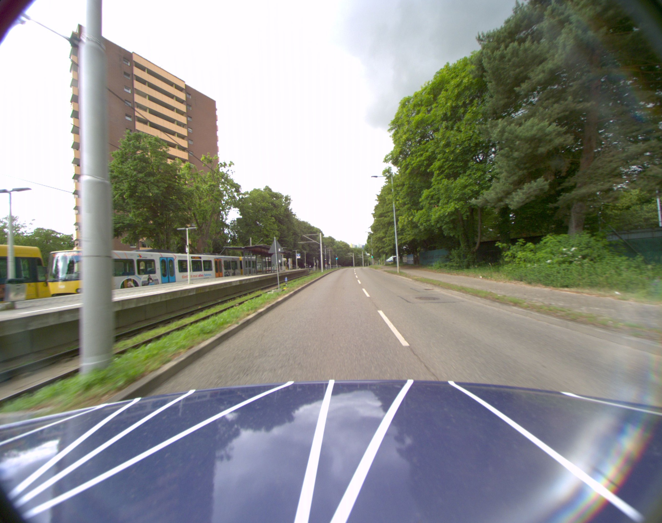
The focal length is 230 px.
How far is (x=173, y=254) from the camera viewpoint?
768 inches

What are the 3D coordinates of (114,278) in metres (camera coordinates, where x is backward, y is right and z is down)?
(-14.48, -13.58, 0.91)

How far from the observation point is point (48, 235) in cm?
5273

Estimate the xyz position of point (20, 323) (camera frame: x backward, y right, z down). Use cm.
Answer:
(-551, -740, 140)

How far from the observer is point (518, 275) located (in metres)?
11.1

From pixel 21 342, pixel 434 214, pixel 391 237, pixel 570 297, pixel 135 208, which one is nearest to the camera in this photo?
pixel 21 342

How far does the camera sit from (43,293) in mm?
11129

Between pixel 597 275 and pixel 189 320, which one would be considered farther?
pixel 189 320

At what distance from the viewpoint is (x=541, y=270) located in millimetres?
10055

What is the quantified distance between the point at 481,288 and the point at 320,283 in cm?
1062

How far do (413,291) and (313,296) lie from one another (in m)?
5.06

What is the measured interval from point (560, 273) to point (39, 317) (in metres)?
16.9

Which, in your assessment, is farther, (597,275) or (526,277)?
(526,277)

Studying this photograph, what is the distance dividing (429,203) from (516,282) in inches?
300

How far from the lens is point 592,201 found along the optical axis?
9.29 meters

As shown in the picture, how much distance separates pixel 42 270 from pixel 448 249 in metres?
27.5

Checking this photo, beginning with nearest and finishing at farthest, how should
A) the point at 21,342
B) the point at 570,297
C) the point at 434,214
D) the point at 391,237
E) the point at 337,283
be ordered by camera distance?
the point at 21,342, the point at 570,297, the point at 434,214, the point at 337,283, the point at 391,237

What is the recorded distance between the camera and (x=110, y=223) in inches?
864

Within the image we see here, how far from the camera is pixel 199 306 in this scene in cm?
1308

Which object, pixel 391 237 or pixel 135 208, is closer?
pixel 135 208

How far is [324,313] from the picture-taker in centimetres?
778

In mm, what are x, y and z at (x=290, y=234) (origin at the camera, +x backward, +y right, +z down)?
(-60979, -11010, -7709)

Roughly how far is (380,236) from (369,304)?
2302cm
